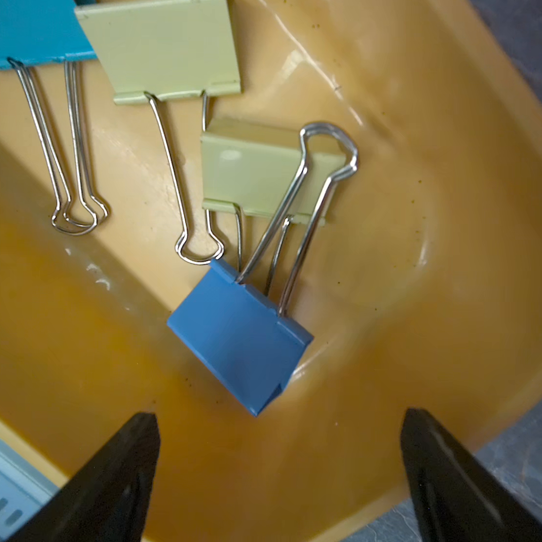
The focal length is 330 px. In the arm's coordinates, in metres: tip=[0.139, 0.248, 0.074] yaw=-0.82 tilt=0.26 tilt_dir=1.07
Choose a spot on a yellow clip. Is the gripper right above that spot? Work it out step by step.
Yellow clip: pixel (254, 166)
Spot straight below the gripper: (283, 375)
Offset right in the image ≈ -0.012 m
Offset up in the image ≈ 0.070 m
Image right, in the arm's axes = (cos(yaw), sin(yaw)) = (cos(-0.82), sin(-0.82)) = (0.682, -0.731)
Image up, in the arm's axes = (-sin(yaw), cos(yaw)) = (0.731, 0.682)
Move = offset right × image right + offset up × image up = -0.012 × (0.682, -0.731) + 0.070 × (0.731, 0.682) = (0.043, 0.057) m
New position = tip + move = (0.139, 0.248) + (0.043, 0.057) = (0.182, 0.305) m
Length of the move = √(0.043² + 0.057²) = 0.071 m
Lined up (within 0.02 m)? 0.071 ≥ 0.02, so no
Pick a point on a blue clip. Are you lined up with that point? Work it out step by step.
Blue clip: pixel (238, 334)
Spot straight below the gripper: (283, 375)
Offset right in the image ≈ -0.018 m
Offset up in the image ≈ 0.011 m
Image right, in the arm's axes = (cos(yaw), sin(yaw)) = (cos(-0.82), sin(-0.82)) = (0.682, -0.731)
Image up, in the arm's axes = (-sin(yaw), cos(yaw)) = (0.731, 0.682)
Move = offset right × image right + offset up × image up = -0.018 × (0.682, -0.731) + 0.011 × (0.731, 0.682) = (-0.004, 0.021) m
New position = tip + move = (0.139, 0.248) + (-0.004, 0.021) = (0.135, 0.269) m
Length of the move = √((-0.004)² + 0.021²) = 0.021 m
Lined up (within 0.02 m)? 0.021 ≥ 0.02, so no
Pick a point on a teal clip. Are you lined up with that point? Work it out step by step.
Teal clip: pixel (5, 10)
Spot straight below the gripper: (283, 375)
Offset right in the image ≈ -0.101 m
Offset up in the image ≈ 0.120 m
Image right, in the arm's axes = (cos(yaw), sin(yaw)) = (cos(-0.82), sin(-0.82)) = (0.682, -0.731)
Image up, in the arm's axes = (-sin(yaw), cos(yaw)) = (0.731, 0.682)
Move = offset right × image right + offset up × image up = -0.101 × (0.682, -0.731) + 0.120 × (0.731, 0.682) = (0.019, 0.156) m
New position = tip + move = (0.139, 0.248) + (0.019, 0.156) = (0.158, 0.404) m
Length of the move = √(0.019² + 0.156²) = 0.157 m
Lined up (within 0.02 m)? 0.157 ≥ 0.02, so no
